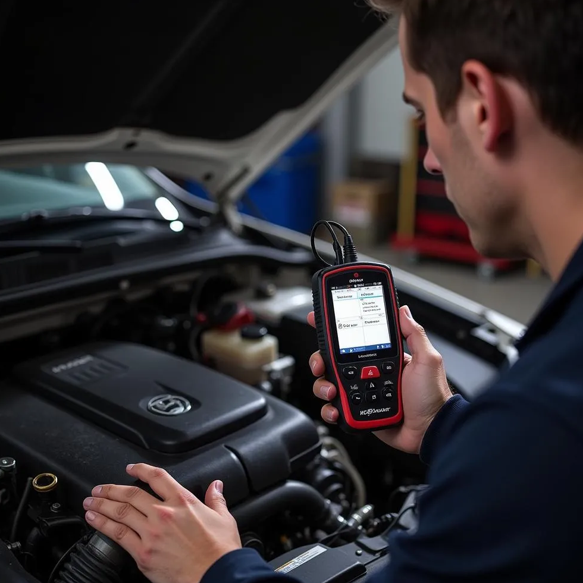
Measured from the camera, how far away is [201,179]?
2.01 m

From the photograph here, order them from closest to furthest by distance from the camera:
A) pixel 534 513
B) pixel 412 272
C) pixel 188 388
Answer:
pixel 534 513
pixel 188 388
pixel 412 272

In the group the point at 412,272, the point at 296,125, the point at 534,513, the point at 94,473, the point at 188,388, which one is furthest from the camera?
the point at 412,272

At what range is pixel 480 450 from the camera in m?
0.66

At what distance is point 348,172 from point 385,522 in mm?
4409

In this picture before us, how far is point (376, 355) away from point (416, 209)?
3883 millimetres

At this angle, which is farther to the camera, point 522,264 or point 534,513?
point 522,264

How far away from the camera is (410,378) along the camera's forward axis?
44.1 inches

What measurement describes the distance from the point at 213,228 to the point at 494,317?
2.53 feet

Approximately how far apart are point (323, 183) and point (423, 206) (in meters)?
0.85

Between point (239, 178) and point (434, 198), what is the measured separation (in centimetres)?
302

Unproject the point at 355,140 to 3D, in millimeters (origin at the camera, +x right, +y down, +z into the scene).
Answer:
(471, -1109, 5292)

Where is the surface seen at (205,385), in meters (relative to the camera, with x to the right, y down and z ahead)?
(-0.16, 0.17, 1.30)

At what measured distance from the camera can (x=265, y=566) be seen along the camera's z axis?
81 cm

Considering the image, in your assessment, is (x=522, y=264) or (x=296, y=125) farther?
(x=522, y=264)

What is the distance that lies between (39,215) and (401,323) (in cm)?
92

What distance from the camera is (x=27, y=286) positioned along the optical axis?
4.84 feet

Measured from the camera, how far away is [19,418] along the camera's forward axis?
1.25 metres

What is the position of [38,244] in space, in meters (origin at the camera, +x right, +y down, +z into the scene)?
(-0.55, -0.10, 1.57)

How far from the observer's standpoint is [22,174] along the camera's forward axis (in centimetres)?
177

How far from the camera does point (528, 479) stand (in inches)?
24.7

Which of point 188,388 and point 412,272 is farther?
point 412,272

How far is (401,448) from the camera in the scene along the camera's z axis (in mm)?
1136
